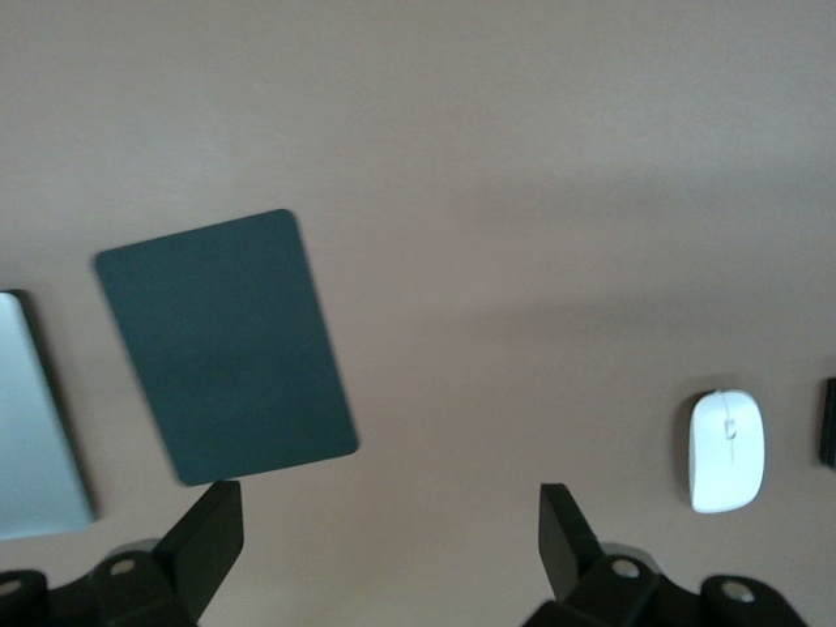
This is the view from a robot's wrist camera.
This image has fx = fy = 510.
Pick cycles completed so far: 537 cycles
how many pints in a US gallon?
8 pints
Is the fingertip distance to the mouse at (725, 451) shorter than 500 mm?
Yes
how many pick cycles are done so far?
537 pick cycles have been completed so far.
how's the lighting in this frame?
It's a bit dim and uneven, with soft shadows on the table and the picture slightly soft.
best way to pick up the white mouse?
Grip it gently across its narrow sides
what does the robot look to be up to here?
It looks like it's about to move or arrange desk items such as the mouse and the dark pad, but nothing is gripped yet.
